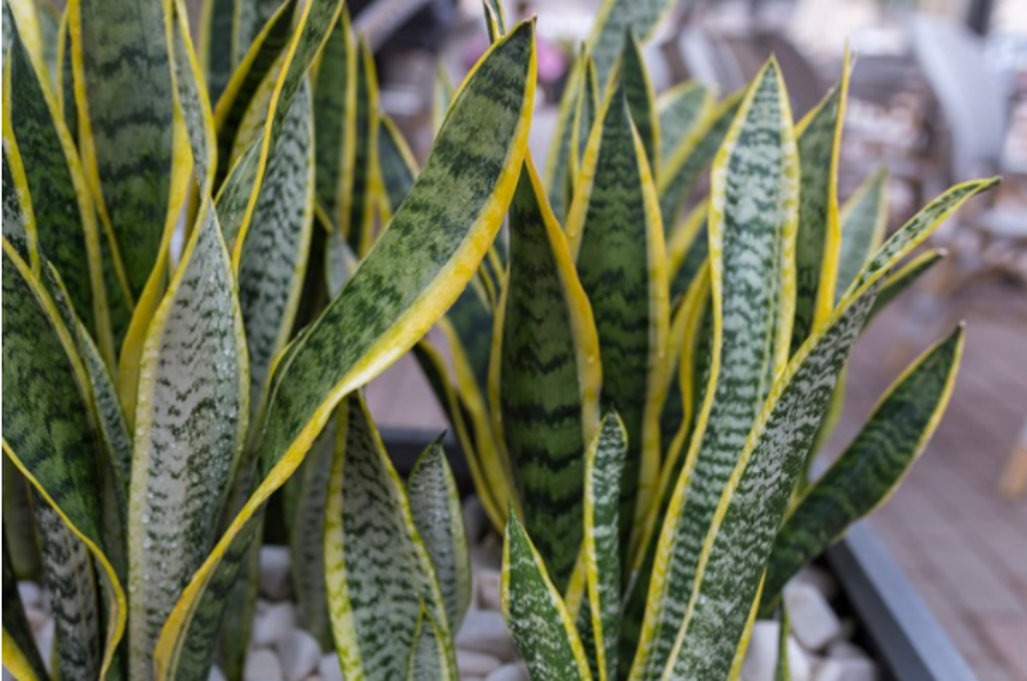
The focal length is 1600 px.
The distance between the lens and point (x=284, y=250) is 96 centimetres.
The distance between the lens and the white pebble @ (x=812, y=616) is 117 centimetres.
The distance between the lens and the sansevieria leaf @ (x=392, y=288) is 81 centimetres.
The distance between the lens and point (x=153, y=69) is 93 centimetres.
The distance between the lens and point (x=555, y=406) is 96 centimetres.
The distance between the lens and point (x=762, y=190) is 93 centimetres.
